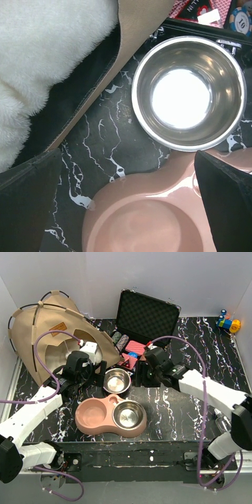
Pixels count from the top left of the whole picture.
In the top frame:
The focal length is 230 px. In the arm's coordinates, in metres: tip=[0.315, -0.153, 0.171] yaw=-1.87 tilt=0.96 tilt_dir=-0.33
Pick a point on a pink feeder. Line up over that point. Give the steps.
Pink feeder: pixel (148, 215)
Going straight down, the gripper lands at: (124, 150)
Gap right in the picture ≈ 0.034 m
Gap up in the picture ≈ -0.085 m
Picture right, in the arm's axes = (cos(yaw), sin(yaw)) = (cos(-1.87), sin(-1.87)) = (-0.295, -0.956)
Picture up, in the arm's axes = (-sin(yaw), cos(yaw)) = (0.956, -0.295)
Move = gap right × picture right + gap up × picture up = 0.034 × (-0.295, -0.956) + (-0.085) × (0.956, -0.295) = (-0.091, -0.007) m
Goal = tip + move = (0.315, -0.153) + (-0.091, -0.007) = (0.224, -0.160) m
Length of the move = √((-0.091)² + (-0.007)²) = 0.091 m
Already lined up (within 0.02 m)? 0.091 ≥ 0.02, so no
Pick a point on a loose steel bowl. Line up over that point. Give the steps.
Loose steel bowl: pixel (188, 92)
Going straight down, the gripper lands at: (124, 150)
Gap right in the picture ≈ 0.085 m
Gap up in the picture ≈ 0.078 m
Picture right, in the arm's axes = (cos(yaw), sin(yaw)) = (cos(-1.87), sin(-1.87)) = (-0.295, -0.956)
Picture up, in the arm's axes = (-sin(yaw), cos(yaw)) = (0.956, -0.295)
Move = gap right × picture right + gap up × picture up = 0.085 × (-0.295, -0.956) + 0.078 × (0.956, -0.295) = (0.049, -0.104) m
Goal = tip + move = (0.315, -0.153) + (0.049, -0.104) = (0.364, -0.257) m
Length of the move = √(0.049² + (-0.104)²) = 0.115 m
Already lined up (within 0.02 m)? 0.115 ≥ 0.02, so no
